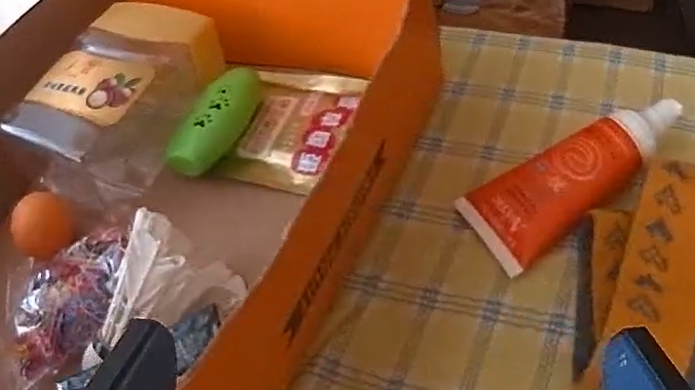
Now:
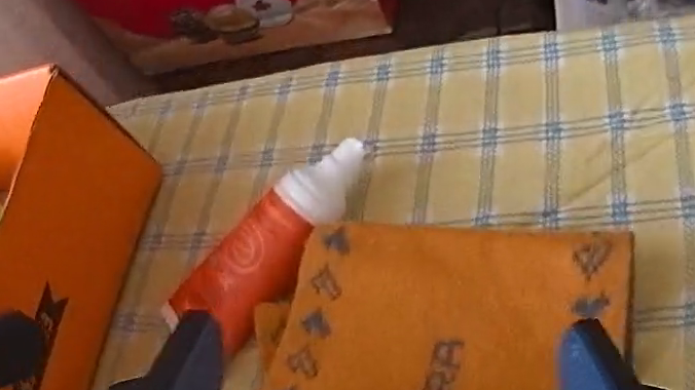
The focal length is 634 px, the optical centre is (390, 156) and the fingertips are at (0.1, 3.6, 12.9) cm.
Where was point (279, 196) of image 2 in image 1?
[618, 125]
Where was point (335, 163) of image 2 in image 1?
[657, 114]
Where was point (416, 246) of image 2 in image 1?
out of view
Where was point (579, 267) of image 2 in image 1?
out of view
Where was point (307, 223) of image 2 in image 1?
[639, 153]
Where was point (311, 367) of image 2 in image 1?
[661, 262]
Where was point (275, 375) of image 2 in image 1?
[629, 263]
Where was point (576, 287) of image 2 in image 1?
out of view
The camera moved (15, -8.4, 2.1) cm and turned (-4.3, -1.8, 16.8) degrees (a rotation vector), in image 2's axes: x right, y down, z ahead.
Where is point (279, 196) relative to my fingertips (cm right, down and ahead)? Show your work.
Same point in image 1: (618, 125)
Lens distortion: small
Corrected for the turn = (618, 125) rotated by (4.3, 1.8, -16.8) degrees = (617, 8)
Parallax in x = 617 - 279 = 338 px
Pixels from centre = 617 - 390 = 227 px
Depth = (focal length · move right - pixels from centre · move ahead) / parallax = (634 · 15 - 227 · 2.1) / 338 = (9510 - 476.7) / 338 = 9033.3 / 338 = 26.7 cm
Right of the camera = (x - centre x) · depth / focal length = (279 - 390) · 26.7 / 634 = -4.7 cm
Down from the camera = (y - centre y) · depth / focal length = (196 - 156) · 26.7 / 634 = 1.7 cm
Offset = (right, down, depth) - fingertips = (-4.7, 1.7, 26.7) - (0.1, 3.6, 12.9) = (-4.8, -1.9, 13.8) cm
Between the fingers? no
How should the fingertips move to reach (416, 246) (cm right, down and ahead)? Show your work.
Same point in image 1: out of view, so can't triangulate
Depth by eye ≈ 22.6 cm
Right of the camera = (x - centre x) · depth / focal length = (416 - 390) · 22.6 / 634 = 0.9 cm
Down from the camera = (y - centre y) · depth / focal length = (246 - 156) · 22.6 / 634 = 3.2 cm
Offset = (right, down, depth) - fingertips = (0.9, 3.2, 22.6) - (0.1, 3.6, 12.9) = (0.8, -0.4, 9.7) cm
Between the fingers? no
